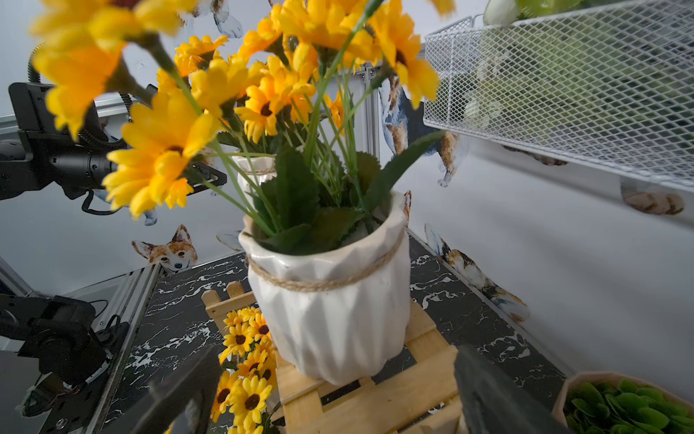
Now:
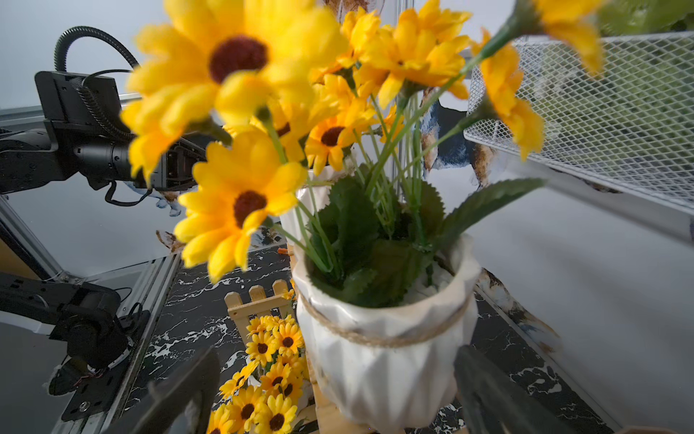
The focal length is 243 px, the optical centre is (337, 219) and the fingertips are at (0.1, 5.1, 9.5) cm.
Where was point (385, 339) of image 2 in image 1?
[316, 282]
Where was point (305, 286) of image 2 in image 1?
[248, 245]
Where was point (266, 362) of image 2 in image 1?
[244, 352]
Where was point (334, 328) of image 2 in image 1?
[274, 280]
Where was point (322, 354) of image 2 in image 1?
[269, 309]
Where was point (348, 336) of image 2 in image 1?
[286, 285]
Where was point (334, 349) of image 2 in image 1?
[278, 302]
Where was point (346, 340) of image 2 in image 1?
[285, 289]
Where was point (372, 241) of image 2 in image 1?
[314, 205]
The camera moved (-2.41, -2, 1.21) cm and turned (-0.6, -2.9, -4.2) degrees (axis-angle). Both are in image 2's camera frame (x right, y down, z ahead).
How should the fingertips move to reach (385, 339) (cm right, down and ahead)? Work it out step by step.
Same point in image 1: (316, 282)
Lens distortion: small
Without the rotation = (316, 282) rotated by (0.6, 2.9, 4.2) degrees = (324, 278)
Shift in x = 324 − 385 = -61 px
Pixels from centre = 324 − 337 = -13 px
Depth = (focal length × move right − pixels from centre × move ahead) ÷ shift = (243 × (-2.41) − (-13) × 1.21) ÷ (-61) = (-585.63 − (-15.73)) ÷ (-61) = -569.9 ÷ (-61) = 9.3 cm
Right of the camera ≈ 1.9 cm
Down from the camera ≈ 4.3 cm
From the fingertips = (right, down, depth) − fingertips = (1.9, 4.3, 9.3) − (0.1, 5.1, 9.5) = (1.8, -0.8, -0.2) cm
Between the fingers? yes
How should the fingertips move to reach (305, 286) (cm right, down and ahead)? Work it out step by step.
Same point in image 1: (248, 245)
Lens distortion: small
Without the rotation = (248, 245) rotated by (0.6, 2.9, 4.2) degrees = (260, 236)
Shift in y = 236 − 286 = -50 px
Pixels from centre = 236 − 219 = 17 px
Depth = (focal length × move down − pixels from centre × move ahead) ÷ shift = (243 × (-2) − 17 × 1.21) ÷ (-50) = (-486 − 20.57) ÷ (-50) = -506.57 ÷ (-50) = 10.1 cm
Right of the camera ≈ -1.3 cm
Down from the camera ≈ 2.6 cm
From the fingertips = (right, down, depth) − fingertips = (-1.3, 2.6, 10.1) − (0.1, 5.1, 9.5) = (-1.4, -2.5, 0.6) cm
Between the fingers? no
